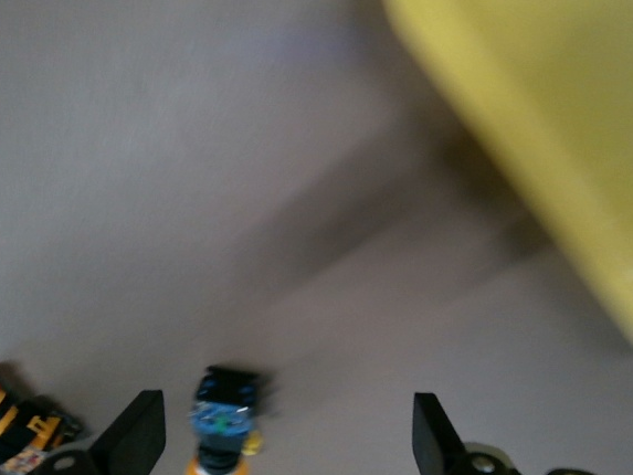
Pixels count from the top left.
- What's the range from the camera to the yellow tray @ <551, 149>? In metres, please. Roughly is fine. Leave out the unit.
= 0.20
- which one is more distant the surface at <579, 127> or the surface at <138, 355>
= surface at <138, 355>
- how far is it the yellow tray @ <551, 149> to the surface at <181, 434>
In metres, please. Roughly is fine. Leave out the unit.
= 0.28
